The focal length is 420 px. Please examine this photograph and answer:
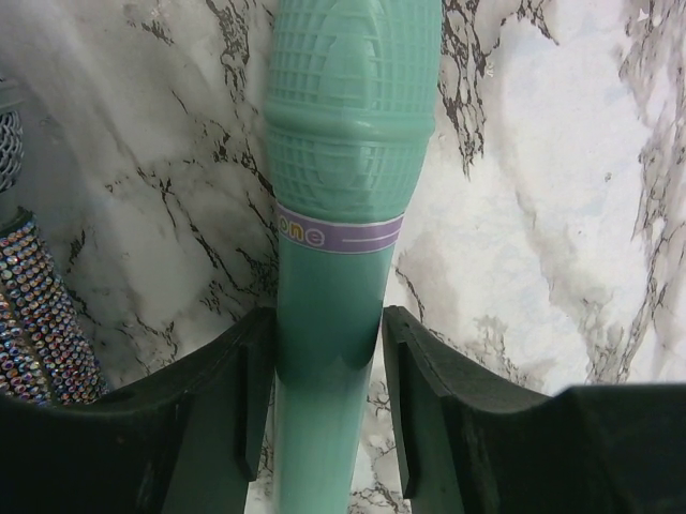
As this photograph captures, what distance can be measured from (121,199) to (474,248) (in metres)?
0.134

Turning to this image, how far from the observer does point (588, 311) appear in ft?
0.753

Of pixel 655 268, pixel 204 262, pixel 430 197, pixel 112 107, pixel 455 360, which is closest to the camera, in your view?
pixel 455 360

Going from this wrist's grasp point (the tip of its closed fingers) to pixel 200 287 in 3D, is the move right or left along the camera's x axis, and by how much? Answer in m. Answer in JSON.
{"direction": "left", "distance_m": 0.042}

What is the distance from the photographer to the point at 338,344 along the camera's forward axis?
4.94 inches

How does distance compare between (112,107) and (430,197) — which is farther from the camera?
(430,197)

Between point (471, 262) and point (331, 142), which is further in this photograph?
point (471, 262)

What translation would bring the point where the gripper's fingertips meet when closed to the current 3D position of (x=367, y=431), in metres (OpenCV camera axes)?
(0.016, 0.062, 0.049)

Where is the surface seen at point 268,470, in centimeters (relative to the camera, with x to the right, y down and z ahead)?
(-3.4, 9.3, 18.4)

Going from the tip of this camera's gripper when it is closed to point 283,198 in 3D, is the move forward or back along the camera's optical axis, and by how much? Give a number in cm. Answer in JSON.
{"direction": "back", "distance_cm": 3.9}

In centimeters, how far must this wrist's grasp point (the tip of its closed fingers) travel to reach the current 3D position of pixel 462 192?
7.2

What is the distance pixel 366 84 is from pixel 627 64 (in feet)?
0.480

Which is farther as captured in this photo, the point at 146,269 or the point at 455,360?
the point at 146,269

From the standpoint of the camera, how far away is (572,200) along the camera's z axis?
0.629ft

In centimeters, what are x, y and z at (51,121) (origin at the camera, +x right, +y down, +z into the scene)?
(-7.6, -3.6, 10.8)

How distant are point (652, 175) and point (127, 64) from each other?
0.759 ft

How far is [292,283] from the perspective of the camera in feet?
0.395

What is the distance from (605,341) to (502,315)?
0.304 feet

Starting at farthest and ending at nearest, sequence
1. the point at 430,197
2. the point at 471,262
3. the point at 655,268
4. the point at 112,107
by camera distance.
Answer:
the point at 655,268 > the point at 471,262 > the point at 430,197 > the point at 112,107

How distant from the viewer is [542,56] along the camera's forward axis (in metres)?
0.156

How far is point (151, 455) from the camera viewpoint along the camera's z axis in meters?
0.055

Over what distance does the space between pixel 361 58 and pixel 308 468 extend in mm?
132

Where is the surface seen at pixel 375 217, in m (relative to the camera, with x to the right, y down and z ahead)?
(0.008, -0.011, 0.108)

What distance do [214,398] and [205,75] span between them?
0.088 metres

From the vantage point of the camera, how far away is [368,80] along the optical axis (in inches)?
3.60

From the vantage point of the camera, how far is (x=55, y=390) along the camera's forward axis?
98 mm

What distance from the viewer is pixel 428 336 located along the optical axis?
0.107 meters
